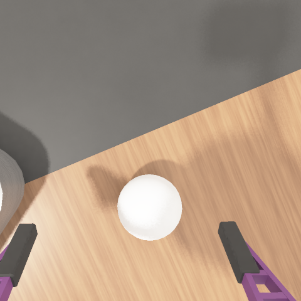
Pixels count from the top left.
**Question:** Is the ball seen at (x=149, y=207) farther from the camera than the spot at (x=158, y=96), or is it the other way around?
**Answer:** the spot at (x=158, y=96)

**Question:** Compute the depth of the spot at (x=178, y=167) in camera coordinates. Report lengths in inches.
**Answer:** 7.4 in

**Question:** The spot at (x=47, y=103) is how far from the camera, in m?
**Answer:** 0.173 m

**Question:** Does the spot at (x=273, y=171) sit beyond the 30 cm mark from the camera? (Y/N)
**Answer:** N

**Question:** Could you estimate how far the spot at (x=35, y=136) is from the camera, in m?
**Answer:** 0.172 m

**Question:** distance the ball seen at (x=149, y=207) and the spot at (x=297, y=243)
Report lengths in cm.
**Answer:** 13.0 cm

